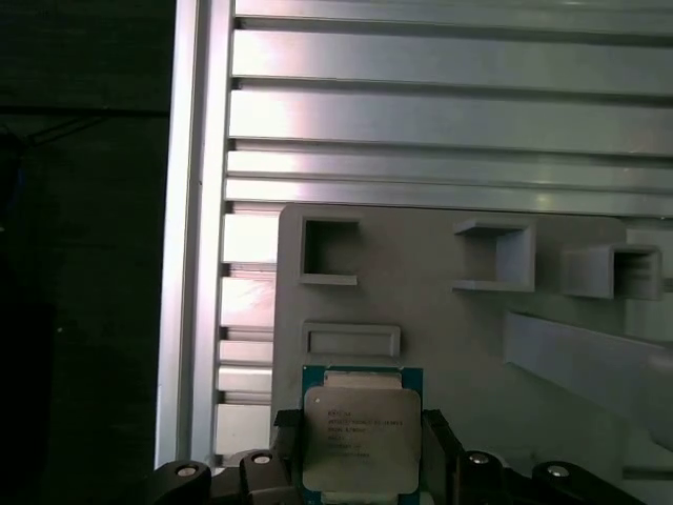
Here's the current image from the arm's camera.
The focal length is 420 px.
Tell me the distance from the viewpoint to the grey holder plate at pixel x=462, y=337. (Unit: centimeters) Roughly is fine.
26 cm
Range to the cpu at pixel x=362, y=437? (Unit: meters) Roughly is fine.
0.15 m
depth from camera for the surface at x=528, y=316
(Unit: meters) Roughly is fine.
0.24 m
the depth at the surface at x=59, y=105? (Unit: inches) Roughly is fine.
43 in
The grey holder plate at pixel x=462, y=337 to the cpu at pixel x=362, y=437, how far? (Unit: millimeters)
127 mm
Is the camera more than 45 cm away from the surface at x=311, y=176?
No
